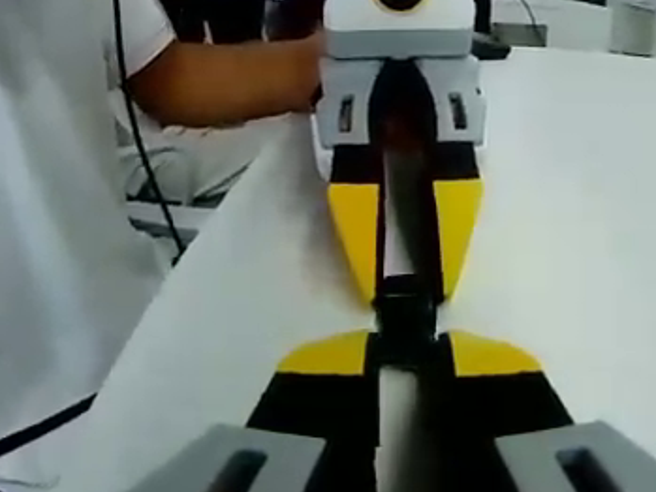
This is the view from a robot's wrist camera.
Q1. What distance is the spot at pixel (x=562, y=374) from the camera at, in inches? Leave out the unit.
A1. 4.5

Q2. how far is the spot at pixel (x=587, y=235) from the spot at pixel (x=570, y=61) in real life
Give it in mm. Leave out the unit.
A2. 451

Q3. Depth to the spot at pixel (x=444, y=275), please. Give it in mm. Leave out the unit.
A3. 152

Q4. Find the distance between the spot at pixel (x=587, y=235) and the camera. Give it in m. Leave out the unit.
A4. 0.166

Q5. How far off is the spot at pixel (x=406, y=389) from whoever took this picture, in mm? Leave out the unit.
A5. 128

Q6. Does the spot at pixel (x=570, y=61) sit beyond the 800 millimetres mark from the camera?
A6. No.

